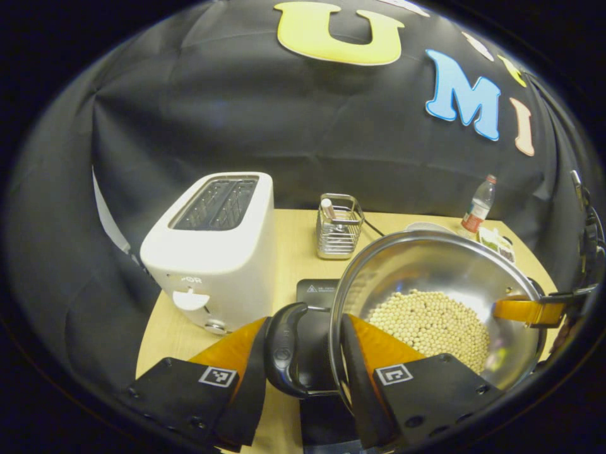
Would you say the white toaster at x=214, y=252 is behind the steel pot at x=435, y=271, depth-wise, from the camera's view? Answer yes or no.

no

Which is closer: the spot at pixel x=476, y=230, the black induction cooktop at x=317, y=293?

the black induction cooktop at x=317, y=293

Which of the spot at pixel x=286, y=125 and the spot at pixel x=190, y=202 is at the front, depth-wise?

the spot at pixel x=190, y=202

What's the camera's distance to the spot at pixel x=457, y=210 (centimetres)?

58.8 cm

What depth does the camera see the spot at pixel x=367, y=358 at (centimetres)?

7.8 cm

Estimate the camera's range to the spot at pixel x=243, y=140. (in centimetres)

43.1 cm

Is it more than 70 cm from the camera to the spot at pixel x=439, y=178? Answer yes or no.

no

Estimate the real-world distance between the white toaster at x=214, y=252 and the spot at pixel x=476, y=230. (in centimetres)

67.6 cm

